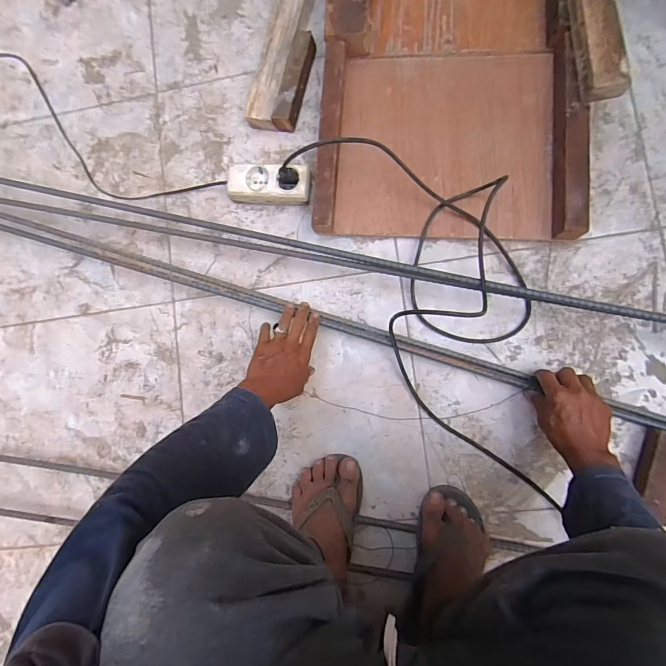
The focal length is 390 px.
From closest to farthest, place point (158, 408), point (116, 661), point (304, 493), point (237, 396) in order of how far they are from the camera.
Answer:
point (116, 661), point (237, 396), point (304, 493), point (158, 408)

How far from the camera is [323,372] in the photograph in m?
0.656

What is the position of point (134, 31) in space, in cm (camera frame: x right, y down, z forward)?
(-38.4, -58.4, 76.1)

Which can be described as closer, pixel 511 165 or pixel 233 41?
pixel 511 165

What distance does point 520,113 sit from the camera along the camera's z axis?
632mm

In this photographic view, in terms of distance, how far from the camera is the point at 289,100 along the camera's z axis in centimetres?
65.7

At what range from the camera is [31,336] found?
730 millimetres

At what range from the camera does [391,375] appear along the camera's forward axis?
0.639 m

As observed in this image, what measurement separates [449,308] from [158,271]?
48.4cm

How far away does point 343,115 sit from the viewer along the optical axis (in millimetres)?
671

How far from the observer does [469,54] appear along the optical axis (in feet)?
2.149

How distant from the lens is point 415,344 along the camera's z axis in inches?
24.13

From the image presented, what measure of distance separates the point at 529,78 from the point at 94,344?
0.871 metres

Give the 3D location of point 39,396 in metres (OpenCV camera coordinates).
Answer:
(-0.541, 0.117, 0.722)

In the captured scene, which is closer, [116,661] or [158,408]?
[116,661]

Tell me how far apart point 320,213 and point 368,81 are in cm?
26.0

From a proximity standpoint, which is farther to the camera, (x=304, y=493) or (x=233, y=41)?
(x=233, y=41)

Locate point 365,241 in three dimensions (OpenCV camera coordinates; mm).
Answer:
(55, -156, 666)

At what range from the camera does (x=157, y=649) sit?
0.195 m

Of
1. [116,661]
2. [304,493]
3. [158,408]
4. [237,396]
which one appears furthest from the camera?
[158,408]

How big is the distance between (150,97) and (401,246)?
21.93 inches

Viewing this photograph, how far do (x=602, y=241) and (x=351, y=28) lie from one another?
527mm

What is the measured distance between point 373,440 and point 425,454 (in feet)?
0.276
